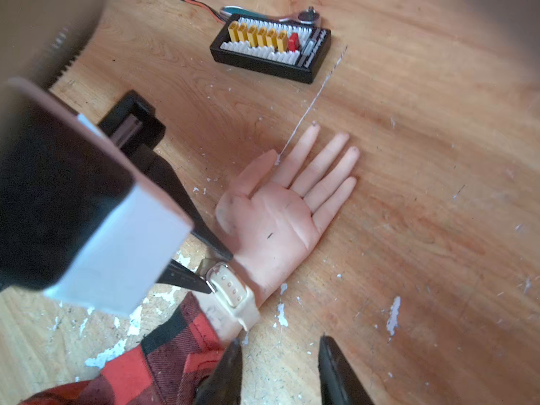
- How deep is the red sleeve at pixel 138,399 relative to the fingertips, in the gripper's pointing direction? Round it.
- around 2cm
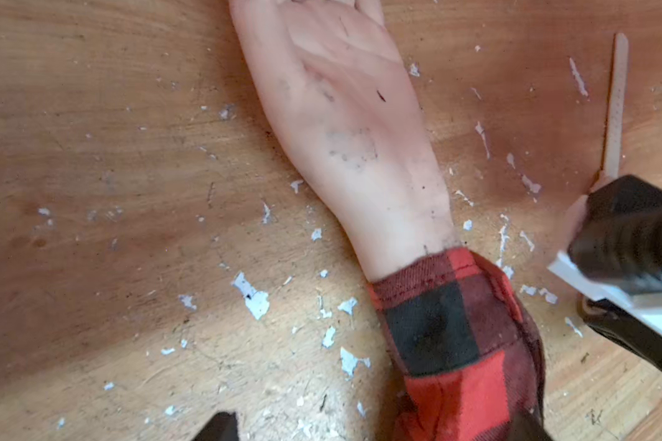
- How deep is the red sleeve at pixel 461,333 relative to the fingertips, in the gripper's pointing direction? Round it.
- around 6cm
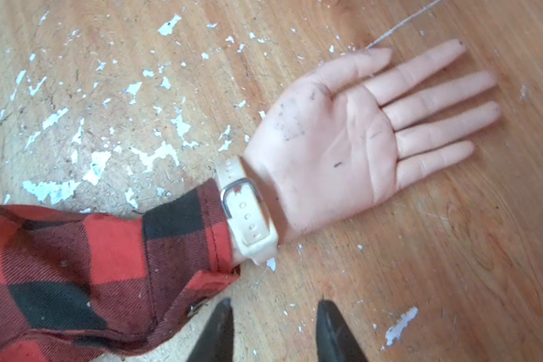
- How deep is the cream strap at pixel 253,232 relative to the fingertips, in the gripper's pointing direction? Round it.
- around 6cm
